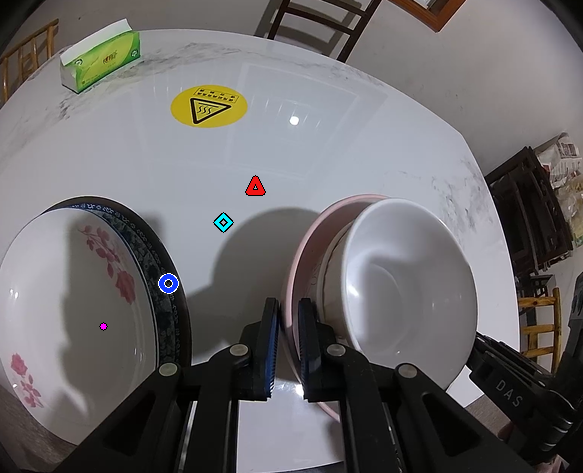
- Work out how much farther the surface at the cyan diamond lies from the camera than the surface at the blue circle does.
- 58 mm
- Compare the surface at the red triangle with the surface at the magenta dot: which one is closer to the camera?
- the surface at the magenta dot
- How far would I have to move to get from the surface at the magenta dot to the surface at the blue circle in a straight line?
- 68 mm
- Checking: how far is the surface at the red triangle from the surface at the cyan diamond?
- 50 mm
